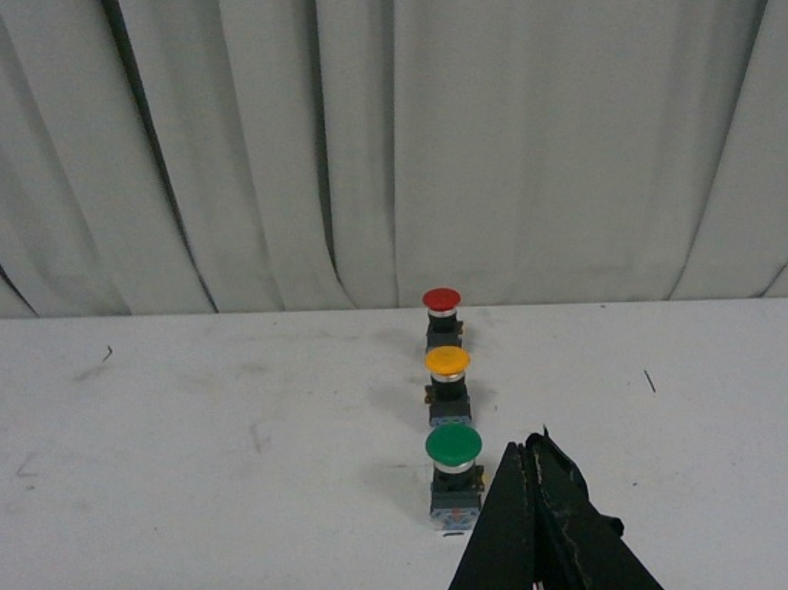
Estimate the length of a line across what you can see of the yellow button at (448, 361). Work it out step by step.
Real size ≈ 3.7 cm
Edges: (425, 361), (469, 361)
Size in pixels = 469 - 425 = 44 px
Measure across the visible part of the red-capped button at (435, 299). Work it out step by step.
Real size ≈ 3.7 cm
Edges: (422, 299), (459, 299)
Size in pixels = 459 - 422 = 37 px
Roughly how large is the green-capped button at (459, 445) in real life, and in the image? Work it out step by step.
Real size ≈ 3.6 cm
Edges: (426, 445), (480, 445)
Size in pixels = 480 - 426 = 54 px
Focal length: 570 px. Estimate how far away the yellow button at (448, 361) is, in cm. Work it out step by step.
Depth = focal length × real size / size in pixels = 570 × 3.7 / 44 = 47.9 cm
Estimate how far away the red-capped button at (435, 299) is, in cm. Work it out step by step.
Depth = focal length × real size / size in pixels = 570 × 3.7 / 37 = 57.0 cm
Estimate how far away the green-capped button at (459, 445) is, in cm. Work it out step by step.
Depth = focal length × real size / size in pixels = 570 × 3.6 / 54 = 38.0 cm
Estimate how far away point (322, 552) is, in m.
0.40
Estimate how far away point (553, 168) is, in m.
0.59
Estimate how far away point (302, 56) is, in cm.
53.1
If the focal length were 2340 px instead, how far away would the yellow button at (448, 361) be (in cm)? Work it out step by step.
Depth = focal length × real size / size in pixels = 2340 × 3.7 / 44 = 196.8 cm
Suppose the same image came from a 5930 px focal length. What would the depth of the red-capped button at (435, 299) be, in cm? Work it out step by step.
Depth = focal length × real size / size in pixels = 5930 × 3.7 / 37 = 593.0 cm
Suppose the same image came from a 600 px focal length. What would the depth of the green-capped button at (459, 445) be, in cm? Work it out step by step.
Depth = focal length × real size / size in pixels = 600 × 3.6 / 54 = 40.0 cm
